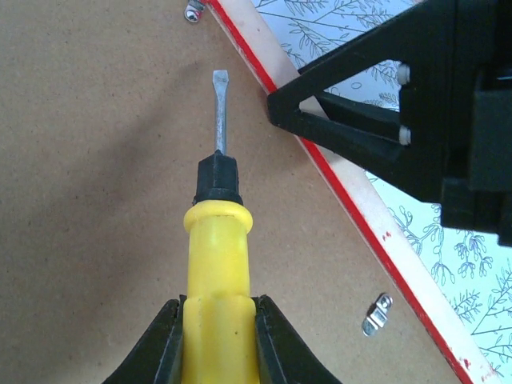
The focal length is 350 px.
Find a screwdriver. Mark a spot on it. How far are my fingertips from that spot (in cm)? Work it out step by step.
Where the fingertips would meet: pixel (218, 316), depth ≈ 9.5 cm
Screwdriver: pixel (218, 310), depth ≈ 7.7 cm
Forward = object depth - fingertip depth = 7.7 - 9.5 = -1.8 cm
Right of the fingertips ≈ 0.0 cm
Down from the fingertips ≈ -0.8 cm
Total distance = √(forward² + right² + down²) = √((-1.8)² + 0.0² + (-0.8)²) = 2.0 cm
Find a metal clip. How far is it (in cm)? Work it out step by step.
Position in the image: (376, 316)
Opposite edges: (367, 336), (388, 294)
Size in pixels = √((388 - 367)² + (336 - 294)²) = 47 px
Actual size ≈ 2.3 cm
Distance from the camera = focal length · actual size / size in pixels = 350 · 2.3 / 47 = 17.1 cm
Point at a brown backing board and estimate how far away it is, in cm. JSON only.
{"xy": [42, 99], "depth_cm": 13.5}
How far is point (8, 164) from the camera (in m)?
0.128
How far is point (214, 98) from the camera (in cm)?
15.9
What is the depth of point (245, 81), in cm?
16.5
